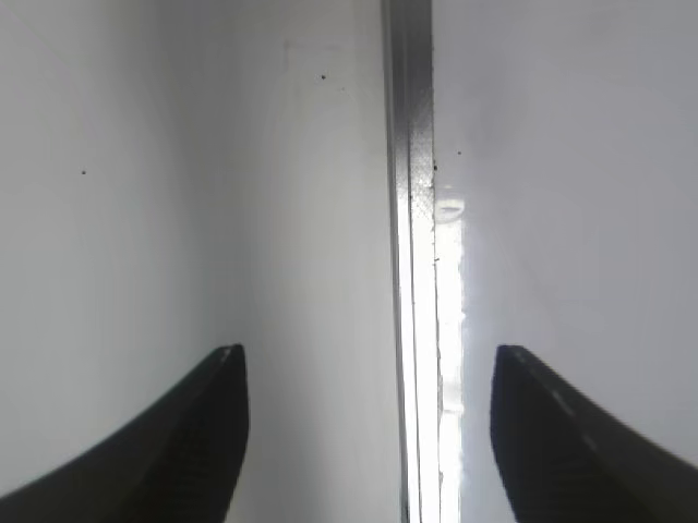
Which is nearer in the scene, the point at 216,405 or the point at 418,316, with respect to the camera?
the point at 216,405

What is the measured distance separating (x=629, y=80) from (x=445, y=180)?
8.3 centimetres

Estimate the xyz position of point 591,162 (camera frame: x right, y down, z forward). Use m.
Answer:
(0.104, -0.035, 0.231)

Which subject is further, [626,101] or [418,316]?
[418,316]

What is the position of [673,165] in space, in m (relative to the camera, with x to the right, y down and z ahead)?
(0.138, -0.034, 0.231)

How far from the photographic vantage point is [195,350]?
0.27 m

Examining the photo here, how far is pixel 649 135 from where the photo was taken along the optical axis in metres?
0.23

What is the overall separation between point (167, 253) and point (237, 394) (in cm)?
15.4

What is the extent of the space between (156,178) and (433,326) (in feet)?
0.47

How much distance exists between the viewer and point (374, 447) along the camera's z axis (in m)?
0.28

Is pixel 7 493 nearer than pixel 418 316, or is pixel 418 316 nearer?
pixel 418 316

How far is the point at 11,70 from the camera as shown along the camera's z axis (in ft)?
0.74

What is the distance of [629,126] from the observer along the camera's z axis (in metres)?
0.23

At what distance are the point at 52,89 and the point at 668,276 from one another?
28.2 centimetres

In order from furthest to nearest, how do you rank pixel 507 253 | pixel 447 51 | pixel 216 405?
pixel 507 253 → pixel 447 51 → pixel 216 405

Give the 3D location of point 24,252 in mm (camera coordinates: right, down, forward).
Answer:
(-150, 4, 251)

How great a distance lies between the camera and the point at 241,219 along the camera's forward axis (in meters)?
0.24

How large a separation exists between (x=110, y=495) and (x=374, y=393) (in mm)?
213

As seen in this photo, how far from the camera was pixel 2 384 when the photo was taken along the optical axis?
27.3 centimetres

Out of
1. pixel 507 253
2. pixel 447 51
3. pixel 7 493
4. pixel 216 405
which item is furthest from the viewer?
pixel 7 493

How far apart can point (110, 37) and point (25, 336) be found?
0.490 feet

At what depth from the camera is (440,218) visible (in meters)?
0.24

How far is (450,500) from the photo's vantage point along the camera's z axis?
0.939 ft
